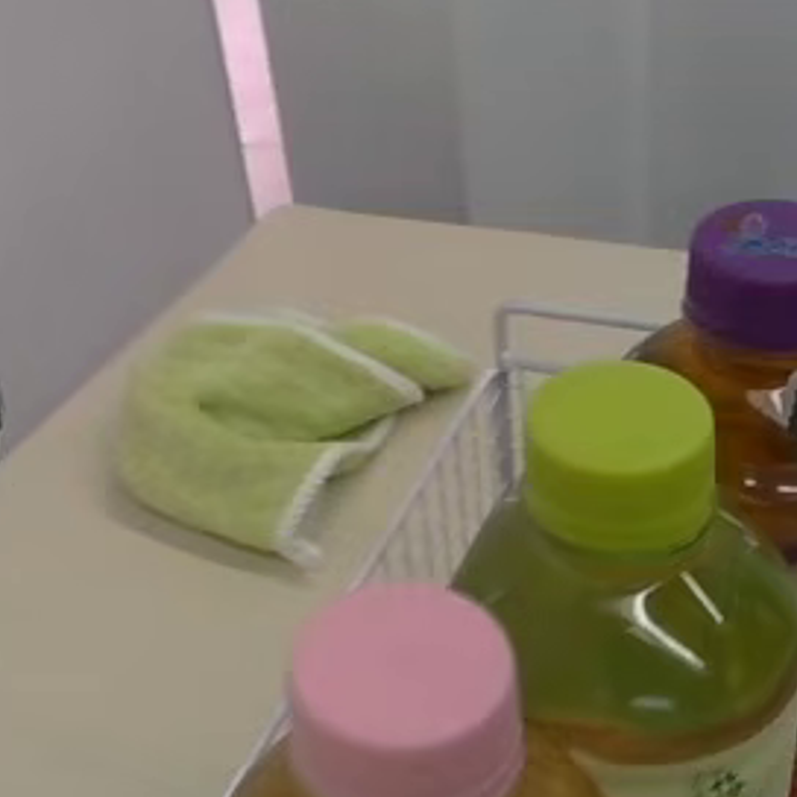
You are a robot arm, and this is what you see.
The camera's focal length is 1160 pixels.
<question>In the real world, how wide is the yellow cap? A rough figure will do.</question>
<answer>~3 cm.</answer>
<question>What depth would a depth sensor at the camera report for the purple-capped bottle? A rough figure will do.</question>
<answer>~21 cm.</answer>
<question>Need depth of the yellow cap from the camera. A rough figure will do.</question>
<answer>~18 cm.</answer>
